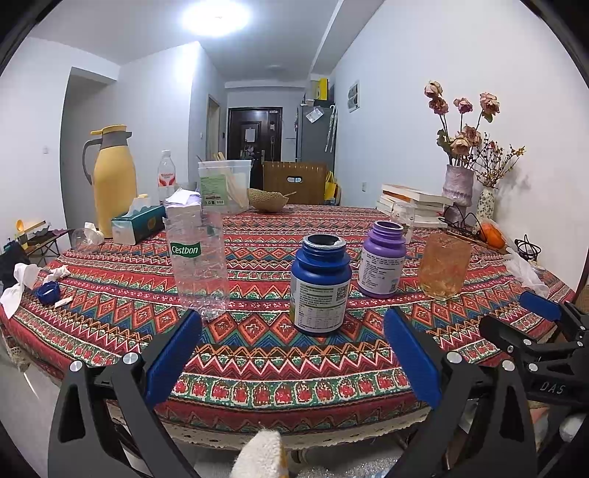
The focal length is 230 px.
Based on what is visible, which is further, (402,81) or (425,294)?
(402,81)

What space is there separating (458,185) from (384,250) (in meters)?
0.681

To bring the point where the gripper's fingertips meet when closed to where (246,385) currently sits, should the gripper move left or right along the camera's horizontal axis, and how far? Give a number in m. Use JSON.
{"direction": "left", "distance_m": 0.039}

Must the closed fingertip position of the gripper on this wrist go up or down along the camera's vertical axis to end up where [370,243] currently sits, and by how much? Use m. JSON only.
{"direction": "up", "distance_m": 0.039}

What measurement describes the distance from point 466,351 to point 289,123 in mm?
5106

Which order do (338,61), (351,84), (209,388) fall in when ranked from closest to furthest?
(209,388) < (351,84) < (338,61)

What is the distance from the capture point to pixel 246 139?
4493 mm

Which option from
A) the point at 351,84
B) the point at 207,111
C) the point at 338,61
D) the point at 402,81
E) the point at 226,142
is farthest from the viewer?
the point at 226,142

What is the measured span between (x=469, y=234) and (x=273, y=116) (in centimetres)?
477.7

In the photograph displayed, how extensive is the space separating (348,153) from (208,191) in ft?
7.422

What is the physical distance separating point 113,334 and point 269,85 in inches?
200.06

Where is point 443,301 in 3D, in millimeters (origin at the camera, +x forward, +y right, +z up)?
(281, 231, -83)

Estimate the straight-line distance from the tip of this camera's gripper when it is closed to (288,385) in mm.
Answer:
91

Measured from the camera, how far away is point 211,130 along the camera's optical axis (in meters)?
3.553

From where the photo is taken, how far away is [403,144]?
1.337 metres

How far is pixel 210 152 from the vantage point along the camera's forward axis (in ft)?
11.801

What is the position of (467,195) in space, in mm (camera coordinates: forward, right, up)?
(656, 669, 194)

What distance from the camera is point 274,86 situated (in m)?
4.006

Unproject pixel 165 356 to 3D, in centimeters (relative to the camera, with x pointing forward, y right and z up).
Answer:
(7.1, -5.0, -4.3)

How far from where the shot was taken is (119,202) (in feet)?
1.522

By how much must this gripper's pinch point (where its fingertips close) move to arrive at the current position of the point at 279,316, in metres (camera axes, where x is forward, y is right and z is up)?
(0.129, -0.014, -0.047)

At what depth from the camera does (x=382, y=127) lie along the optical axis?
62.85 inches

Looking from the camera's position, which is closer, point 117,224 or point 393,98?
point 117,224

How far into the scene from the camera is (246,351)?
203 mm

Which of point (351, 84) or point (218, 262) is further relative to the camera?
point (351, 84)

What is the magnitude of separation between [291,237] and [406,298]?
300 mm

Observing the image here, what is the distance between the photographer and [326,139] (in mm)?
2995
